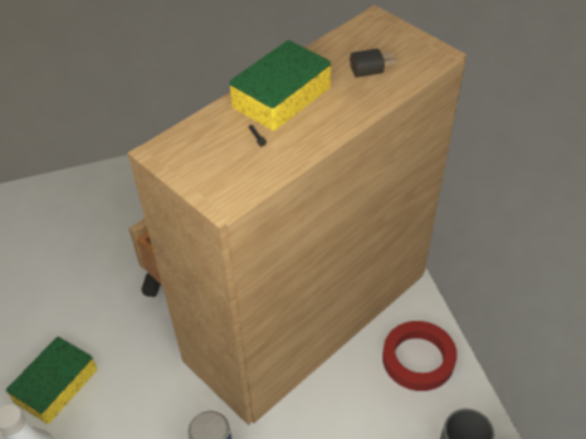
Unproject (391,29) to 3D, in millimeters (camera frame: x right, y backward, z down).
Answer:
(127, -971, -243)

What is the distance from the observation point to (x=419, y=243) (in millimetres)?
1159

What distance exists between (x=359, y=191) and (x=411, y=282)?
1.190 ft

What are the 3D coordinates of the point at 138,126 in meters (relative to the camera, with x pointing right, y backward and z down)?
(-0.579, -2.846, -0.348)

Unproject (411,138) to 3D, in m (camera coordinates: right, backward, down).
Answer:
(0.150, -0.942, -0.101)

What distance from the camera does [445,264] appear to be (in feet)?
7.793

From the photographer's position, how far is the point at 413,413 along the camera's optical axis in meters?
1.085

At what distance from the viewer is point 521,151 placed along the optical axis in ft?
8.917

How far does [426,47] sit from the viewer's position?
945mm

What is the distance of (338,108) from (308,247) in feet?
0.550

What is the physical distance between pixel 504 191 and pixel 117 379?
179.8 centimetres

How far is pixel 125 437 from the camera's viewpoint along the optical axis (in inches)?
42.12

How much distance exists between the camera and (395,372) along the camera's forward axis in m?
1.104

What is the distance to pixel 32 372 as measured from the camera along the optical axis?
1.099 metres

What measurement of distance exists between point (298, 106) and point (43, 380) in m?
0.572

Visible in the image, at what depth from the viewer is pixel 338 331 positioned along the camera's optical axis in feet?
3.673
